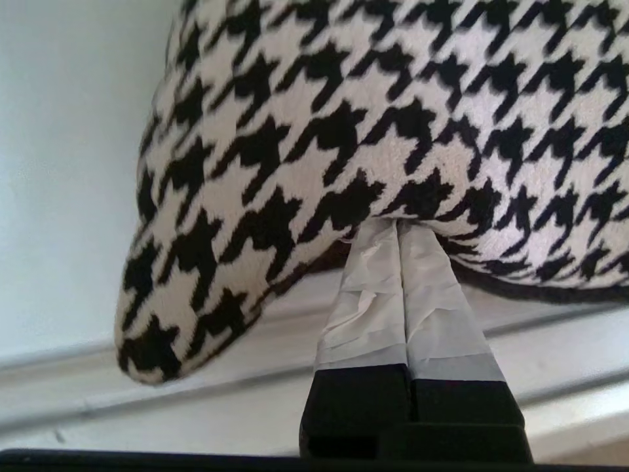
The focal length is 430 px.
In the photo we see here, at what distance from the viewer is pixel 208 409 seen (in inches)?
8.19

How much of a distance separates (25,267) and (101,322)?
39 mm

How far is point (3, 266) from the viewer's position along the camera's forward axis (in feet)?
0.634

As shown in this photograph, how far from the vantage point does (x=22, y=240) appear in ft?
0.640

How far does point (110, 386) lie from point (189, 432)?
4.3 cm

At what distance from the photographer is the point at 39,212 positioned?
19.7 cm

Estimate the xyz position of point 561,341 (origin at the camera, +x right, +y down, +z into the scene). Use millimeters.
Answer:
(142, 61, 231)

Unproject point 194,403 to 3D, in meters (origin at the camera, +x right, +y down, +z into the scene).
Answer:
(-0.057, 0.080, 0.207)

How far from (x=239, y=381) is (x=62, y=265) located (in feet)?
0.318

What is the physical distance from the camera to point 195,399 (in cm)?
20.8

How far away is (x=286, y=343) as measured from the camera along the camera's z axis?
0.693ft

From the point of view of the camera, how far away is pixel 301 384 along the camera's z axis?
21.4 cm

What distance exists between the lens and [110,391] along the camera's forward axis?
0.672 ft

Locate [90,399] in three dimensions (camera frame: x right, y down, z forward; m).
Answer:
(-0.104, 0.076, 0.204)

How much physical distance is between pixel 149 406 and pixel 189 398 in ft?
0.059

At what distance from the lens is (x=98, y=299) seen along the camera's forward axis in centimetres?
20.5
